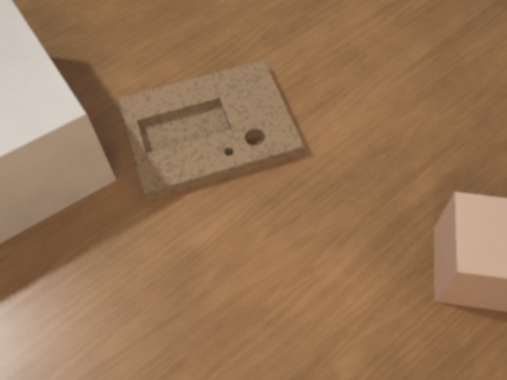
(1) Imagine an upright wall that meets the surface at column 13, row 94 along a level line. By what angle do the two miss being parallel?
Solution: approx. 90°
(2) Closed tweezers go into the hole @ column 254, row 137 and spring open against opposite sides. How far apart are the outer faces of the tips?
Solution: approx. 1.3 cm
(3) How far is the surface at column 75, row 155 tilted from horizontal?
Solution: approx. 90°
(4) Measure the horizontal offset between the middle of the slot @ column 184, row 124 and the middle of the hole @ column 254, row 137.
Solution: approx. 4.6 cm
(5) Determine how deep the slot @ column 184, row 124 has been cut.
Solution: approx. 0.8 cm
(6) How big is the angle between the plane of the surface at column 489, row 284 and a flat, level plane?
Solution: approx. 90°
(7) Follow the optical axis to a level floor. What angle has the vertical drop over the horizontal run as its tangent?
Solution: approx. 60°
